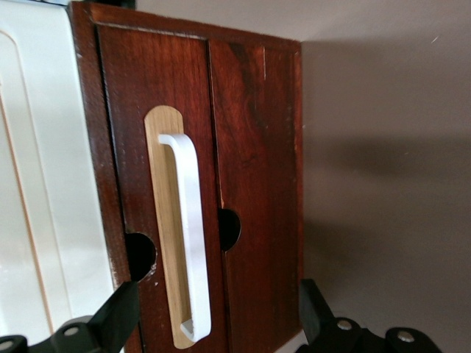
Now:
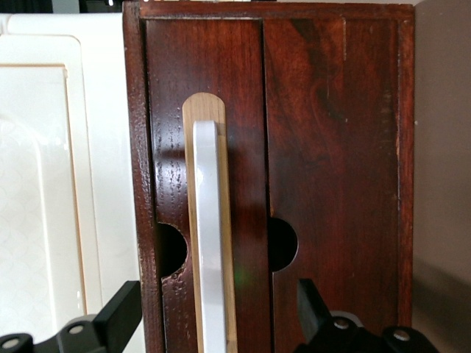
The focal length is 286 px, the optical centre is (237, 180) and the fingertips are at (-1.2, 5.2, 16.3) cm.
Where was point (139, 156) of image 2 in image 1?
[104, 172]
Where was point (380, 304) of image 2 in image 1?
[288, 254]
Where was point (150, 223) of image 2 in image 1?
[121, 236]
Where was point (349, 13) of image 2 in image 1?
[265, 42]
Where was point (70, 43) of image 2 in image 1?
[2, 42]
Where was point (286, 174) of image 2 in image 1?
[231, 172]
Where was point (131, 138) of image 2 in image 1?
[94, 155]
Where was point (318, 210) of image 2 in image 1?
[252, 197]
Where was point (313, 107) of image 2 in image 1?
[246, 117]
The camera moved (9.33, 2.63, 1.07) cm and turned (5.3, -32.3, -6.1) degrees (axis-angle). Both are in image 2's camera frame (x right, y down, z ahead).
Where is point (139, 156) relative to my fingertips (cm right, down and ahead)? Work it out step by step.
Match in image 1: (104, 172)
Lens distortion: small
Corrected for the turn = (104, 172) rotated by (-5.3, 32.3, 6.1) degrees = (274, 194)
Parallax in x = 274 - 139 = 135 px
Pixels from centre = 274 - 237 = 37 px
Depth = (focal length * move right - pixels from centre * move ahead) / parallax = (286 * 9.33 - 37 * 1.07) / 135 = (2668.38 - 39.59) / 135 = 2628.79 / 135 = 19.5 cm
Right of the camera = (x - centre x) * depth / focal length = (139 - 237) * 19.5 / 286 = -6.7 cm
Down from the camera = (y - centre y) * depth / focal length = (156 - 180) * 19.5 / 286 = -1.6 cm
Offset = (right, down, depth) - fingertips = (-6.7, -1.6, 19.5) - (-1.2, 5.2, 16.3) = (-5.5, -6.8, 3.2) cm
If I closed now, would that point be between the fingertips? no
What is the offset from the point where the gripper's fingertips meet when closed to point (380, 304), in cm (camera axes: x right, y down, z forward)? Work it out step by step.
Match in image 1: (288, 254)
Lens distortion: small
Corrected for the turn = (288, 254) rotated by (-5.3, 32.3, 6.1) degrees = (490, 331)
Parallax in x = 490 - 380 = 110 px
Pixels from centre = 490 - 237 = 253 px
Depth = (focal length * move right - pixels from centre * move ahead) / parallax = (286 * 9.33 - 253 * 1.07) / 110 = (2668.38 - 270.71) / 110 = 2397.67 / 110 = 21.8 cm
Right of the camera = (x - centre x) * depth / focal length = (380 - 237) * 21.8 / 286 = 10.9 cm
Down from the camera = (y - centre y) * depth / focal length = (304 - 180) * 21.8 / 286 = 9.5 cm
Offset = (right, down, depth) - fingertips = (10.9, 9.5, 21.8) - (-1.2, 5.2, 16.3) = (12.1, 4.3, 5.5) cm
If I closed now, would that point be between the fingertips? no
